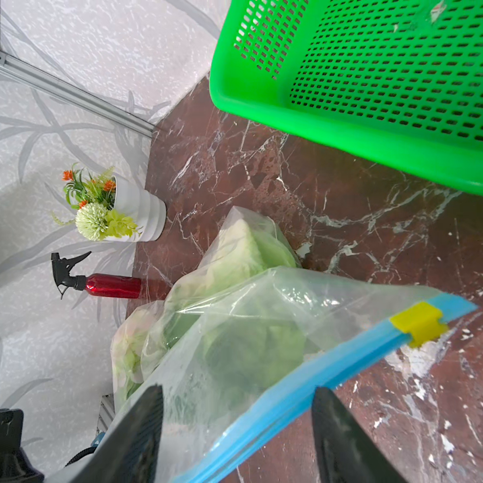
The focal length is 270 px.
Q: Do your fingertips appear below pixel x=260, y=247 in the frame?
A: yes
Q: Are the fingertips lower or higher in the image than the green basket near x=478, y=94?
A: lower
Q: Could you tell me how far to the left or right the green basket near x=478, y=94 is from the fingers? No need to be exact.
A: 177 mm to the right
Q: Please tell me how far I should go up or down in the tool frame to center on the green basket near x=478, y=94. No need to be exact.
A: 90 mm up
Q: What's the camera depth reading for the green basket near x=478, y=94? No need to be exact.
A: 199 mm
